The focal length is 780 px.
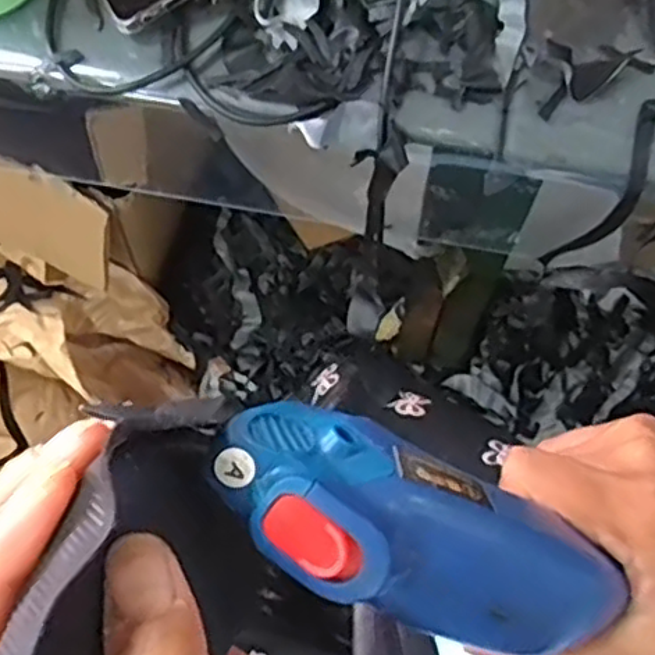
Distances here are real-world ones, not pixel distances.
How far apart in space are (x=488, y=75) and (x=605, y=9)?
10.5 cm

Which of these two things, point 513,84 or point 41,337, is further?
point 41,337

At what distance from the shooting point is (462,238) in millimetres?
658

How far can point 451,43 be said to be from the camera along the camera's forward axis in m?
0.485

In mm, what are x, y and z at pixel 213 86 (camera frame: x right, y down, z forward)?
(-73, -154, 485)

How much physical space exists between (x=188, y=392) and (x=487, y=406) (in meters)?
0.422

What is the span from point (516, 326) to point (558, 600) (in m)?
0.873

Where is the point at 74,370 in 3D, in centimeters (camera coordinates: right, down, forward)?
(-29.9, 4.9, 93.3)

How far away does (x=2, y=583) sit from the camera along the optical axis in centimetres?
16.2

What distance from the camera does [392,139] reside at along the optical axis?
1.544 feet

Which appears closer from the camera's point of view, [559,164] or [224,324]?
[559,164]

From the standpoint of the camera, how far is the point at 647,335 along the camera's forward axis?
1124 millimetres

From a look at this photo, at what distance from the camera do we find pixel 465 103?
0.472 meters

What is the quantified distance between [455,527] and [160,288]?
925 mm

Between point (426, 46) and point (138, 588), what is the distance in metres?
0.410

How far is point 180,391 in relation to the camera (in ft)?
3.724

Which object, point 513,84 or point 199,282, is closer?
point 513,84

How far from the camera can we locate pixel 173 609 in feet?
0.559

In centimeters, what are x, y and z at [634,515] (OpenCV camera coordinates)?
(9.3, 5.6, 24.2)

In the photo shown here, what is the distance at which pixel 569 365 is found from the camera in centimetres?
108.7

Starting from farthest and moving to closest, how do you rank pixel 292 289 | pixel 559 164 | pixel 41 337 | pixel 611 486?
pixel 292 289
pixel 41 337
pixel 559 164
pixel 611 486

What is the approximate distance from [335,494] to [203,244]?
0.911 metres

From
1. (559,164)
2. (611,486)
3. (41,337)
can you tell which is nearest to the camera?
(611,486)
